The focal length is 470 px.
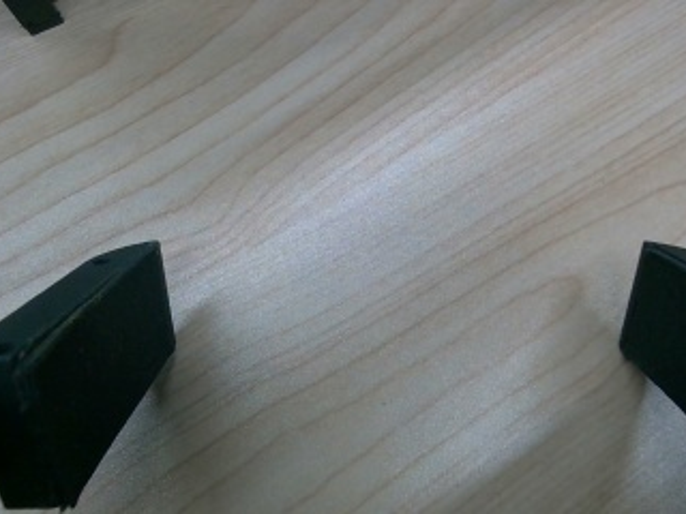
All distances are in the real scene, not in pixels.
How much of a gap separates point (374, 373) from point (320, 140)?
0.202ft

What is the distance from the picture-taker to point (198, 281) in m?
0.109

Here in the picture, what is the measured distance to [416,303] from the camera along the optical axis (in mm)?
106

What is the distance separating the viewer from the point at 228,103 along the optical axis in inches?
4.98

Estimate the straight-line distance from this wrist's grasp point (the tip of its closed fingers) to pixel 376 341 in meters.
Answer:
0.016

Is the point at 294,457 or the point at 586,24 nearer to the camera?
the point at 294,457

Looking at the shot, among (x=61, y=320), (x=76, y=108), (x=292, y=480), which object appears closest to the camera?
(x=61, y=320)

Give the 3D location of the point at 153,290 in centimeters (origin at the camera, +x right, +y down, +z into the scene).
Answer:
(-3.3, 0.6, 8.3)

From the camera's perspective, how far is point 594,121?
0.124 m

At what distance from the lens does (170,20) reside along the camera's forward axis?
140 mm

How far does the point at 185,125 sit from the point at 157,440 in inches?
3.05

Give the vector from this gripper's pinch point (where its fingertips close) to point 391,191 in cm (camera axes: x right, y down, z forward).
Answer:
(-0.1, -2.4, 0.6)

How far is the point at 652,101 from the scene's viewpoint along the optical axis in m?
0.127

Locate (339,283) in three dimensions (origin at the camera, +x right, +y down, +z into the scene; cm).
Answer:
(-0.1, 0.6, 10.7)

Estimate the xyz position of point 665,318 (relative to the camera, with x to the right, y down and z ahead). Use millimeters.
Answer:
(55, 10, 77)

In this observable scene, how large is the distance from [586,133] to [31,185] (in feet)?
0.470

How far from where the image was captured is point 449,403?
0.100 metres

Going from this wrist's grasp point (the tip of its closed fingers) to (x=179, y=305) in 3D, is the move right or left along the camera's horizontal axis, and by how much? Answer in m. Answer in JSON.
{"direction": "left", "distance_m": 0.051}

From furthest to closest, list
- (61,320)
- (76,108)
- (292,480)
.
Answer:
(76,108) → (292,480) → (61,320)

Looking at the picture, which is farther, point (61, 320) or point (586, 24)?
point (586, 24)

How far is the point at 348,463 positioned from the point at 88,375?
5.4 cm

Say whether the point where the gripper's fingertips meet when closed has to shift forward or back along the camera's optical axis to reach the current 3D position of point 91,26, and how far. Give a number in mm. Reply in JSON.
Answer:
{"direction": "forward", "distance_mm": 27}

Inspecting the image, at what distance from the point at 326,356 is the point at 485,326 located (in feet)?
0.120

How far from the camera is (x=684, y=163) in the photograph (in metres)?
0.119

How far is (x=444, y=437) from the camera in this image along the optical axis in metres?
0.098

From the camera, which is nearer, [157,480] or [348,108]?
[157,480]
